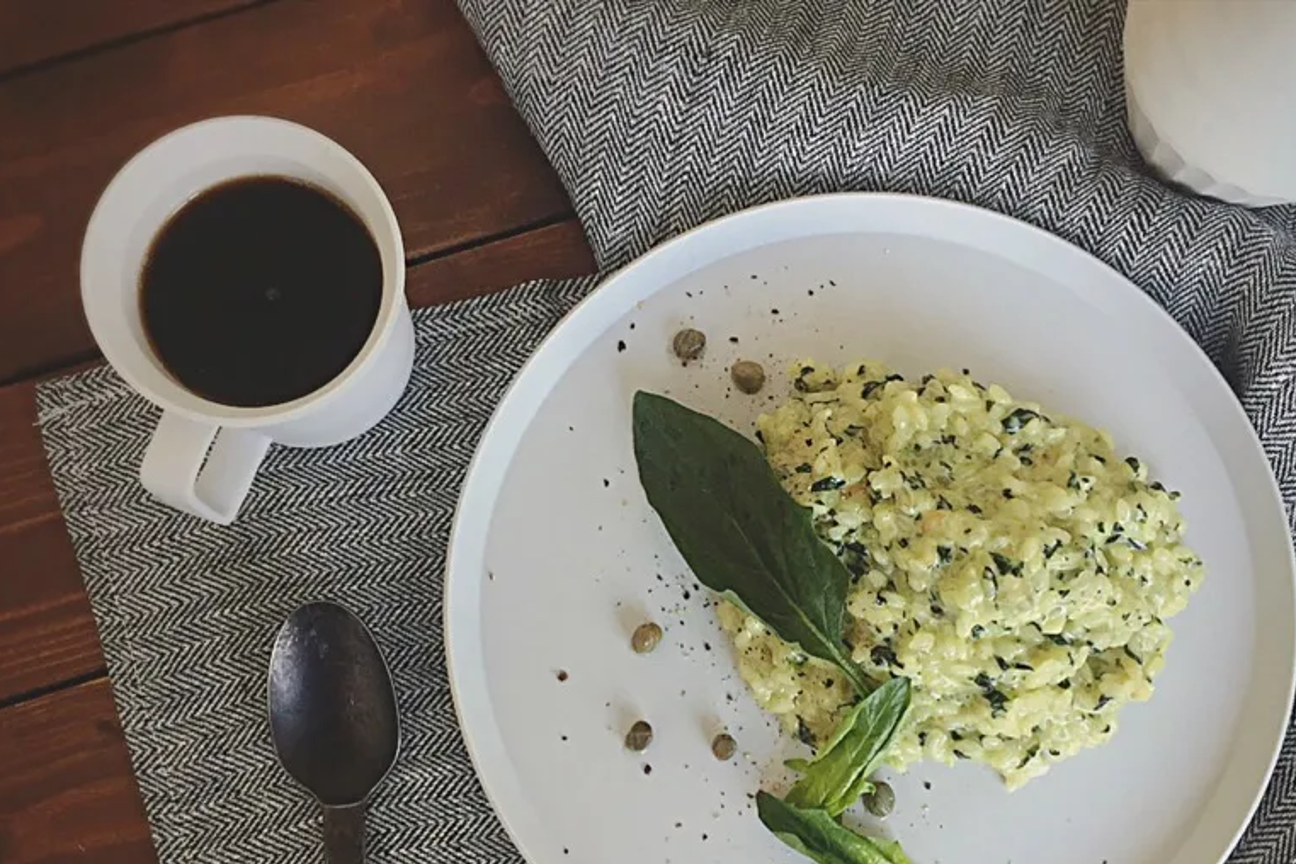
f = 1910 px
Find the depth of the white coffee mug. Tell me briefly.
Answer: Relative to the camera, the white coffee mug sits at a depth of 496 mm.
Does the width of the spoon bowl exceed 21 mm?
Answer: yep
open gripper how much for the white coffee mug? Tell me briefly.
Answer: The real-world width of the white coffee mug is close to 84 mm.
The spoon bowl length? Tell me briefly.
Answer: The span of the spoon bowl along its longest direction is 57 mm.
